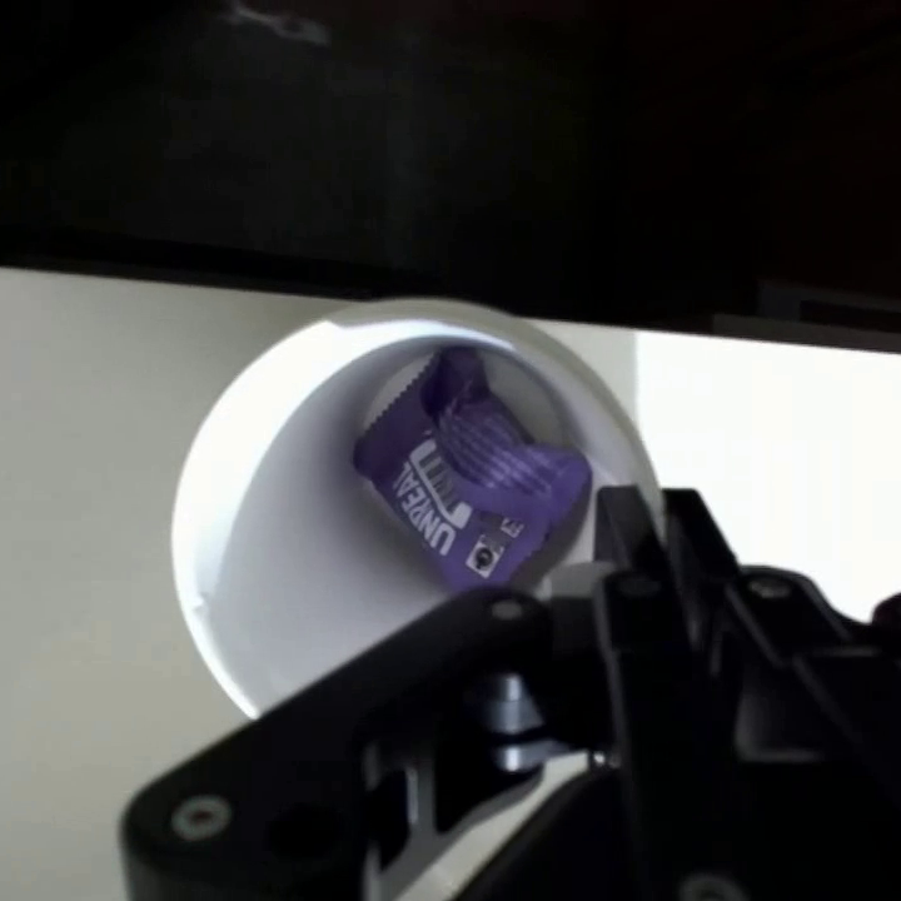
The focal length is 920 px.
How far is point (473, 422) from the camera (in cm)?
23.6
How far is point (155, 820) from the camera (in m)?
0.084
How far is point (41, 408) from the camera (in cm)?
25.2
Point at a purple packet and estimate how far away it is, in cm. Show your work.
Position in the image: (473, 483)
Opposite edges: (415, 537), (523, 427)
Span in pixels = √((523 - 415)² + (537 - 427)²) = 154 px
Physical span ≈ 3.9 cm
Depth = focal length × physical span / span in pixels = 920 × 3.9 / 154 = 23.3 cm
